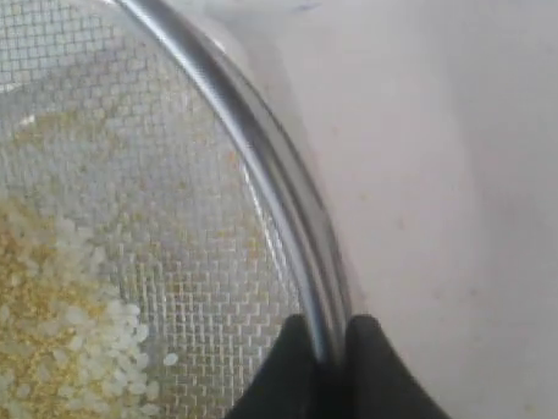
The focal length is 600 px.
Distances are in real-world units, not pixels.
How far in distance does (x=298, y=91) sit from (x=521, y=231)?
0.085m

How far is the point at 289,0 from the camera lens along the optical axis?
0.204m

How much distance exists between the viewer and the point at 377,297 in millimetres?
192

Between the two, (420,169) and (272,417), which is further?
(420,169)

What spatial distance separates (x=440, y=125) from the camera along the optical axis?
18.7cm

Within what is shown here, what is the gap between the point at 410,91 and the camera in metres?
0.190

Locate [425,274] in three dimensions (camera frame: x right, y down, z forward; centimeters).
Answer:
(4.6, 2.0, 18.7)

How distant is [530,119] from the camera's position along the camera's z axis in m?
0.179

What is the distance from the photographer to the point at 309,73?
0.201 metres

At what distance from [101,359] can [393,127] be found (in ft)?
0.360

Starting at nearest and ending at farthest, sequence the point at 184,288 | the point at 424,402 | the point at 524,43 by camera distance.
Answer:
the point at 424,402 < the point at 184,288 < the point at 524,43

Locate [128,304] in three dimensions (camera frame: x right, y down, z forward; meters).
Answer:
(-0.039, 0.025, 0.162)

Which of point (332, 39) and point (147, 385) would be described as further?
point (332, 39)

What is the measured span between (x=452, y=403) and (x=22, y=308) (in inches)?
4.99

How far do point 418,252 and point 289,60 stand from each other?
0.077 meters

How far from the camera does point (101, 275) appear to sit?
164mm

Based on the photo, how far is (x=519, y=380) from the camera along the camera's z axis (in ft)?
0.584

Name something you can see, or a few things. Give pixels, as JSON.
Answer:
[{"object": "sieve", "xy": [238, 120]}]
